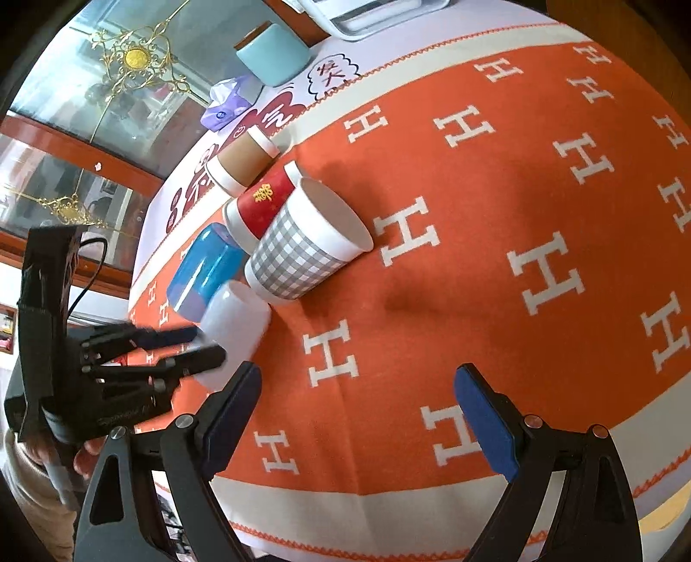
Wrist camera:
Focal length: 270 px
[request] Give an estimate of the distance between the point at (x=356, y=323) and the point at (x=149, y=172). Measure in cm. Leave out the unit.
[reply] 89.5
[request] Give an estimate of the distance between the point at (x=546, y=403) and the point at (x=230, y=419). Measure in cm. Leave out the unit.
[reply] 17.7
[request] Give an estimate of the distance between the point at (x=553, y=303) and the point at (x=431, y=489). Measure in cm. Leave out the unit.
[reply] 15.5
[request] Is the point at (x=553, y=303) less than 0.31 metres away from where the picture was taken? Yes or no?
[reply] Yes.
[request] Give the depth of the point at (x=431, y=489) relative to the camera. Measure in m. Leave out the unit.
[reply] 0.150
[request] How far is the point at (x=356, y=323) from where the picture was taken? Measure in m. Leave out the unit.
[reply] 0.208
